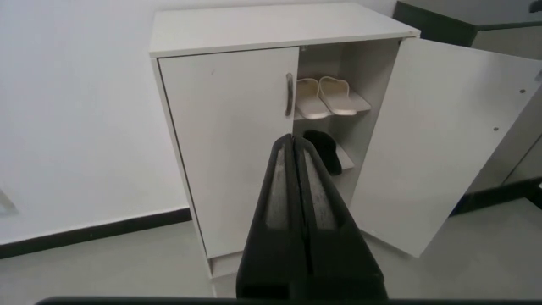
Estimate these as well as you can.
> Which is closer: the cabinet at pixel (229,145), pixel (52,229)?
cabinet at pixel (229,145)
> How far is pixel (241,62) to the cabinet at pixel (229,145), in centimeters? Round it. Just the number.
18
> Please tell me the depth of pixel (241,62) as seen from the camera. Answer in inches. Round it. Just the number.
19
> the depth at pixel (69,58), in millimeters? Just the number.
667
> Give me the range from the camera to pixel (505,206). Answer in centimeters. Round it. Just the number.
127
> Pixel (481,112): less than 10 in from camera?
nope
